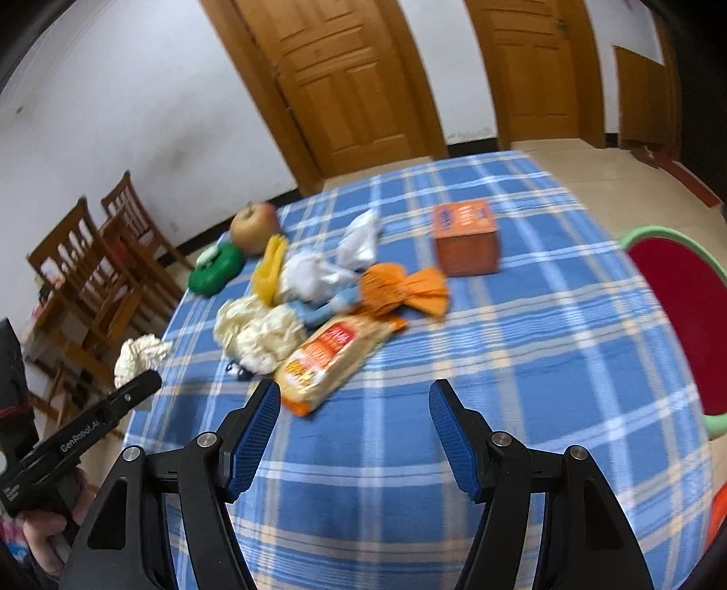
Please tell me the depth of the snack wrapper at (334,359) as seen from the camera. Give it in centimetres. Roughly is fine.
18 cm
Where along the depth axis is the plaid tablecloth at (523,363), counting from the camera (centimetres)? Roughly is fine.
15 cm
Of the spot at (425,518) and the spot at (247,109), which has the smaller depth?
the spot at (425,518)
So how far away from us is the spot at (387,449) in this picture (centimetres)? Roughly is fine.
15 cm
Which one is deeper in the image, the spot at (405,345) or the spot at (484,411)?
the spot at (405,345)
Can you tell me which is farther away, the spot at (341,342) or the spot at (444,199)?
the spot at (444,199)
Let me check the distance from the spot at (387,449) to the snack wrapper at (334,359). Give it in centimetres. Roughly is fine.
7 cm
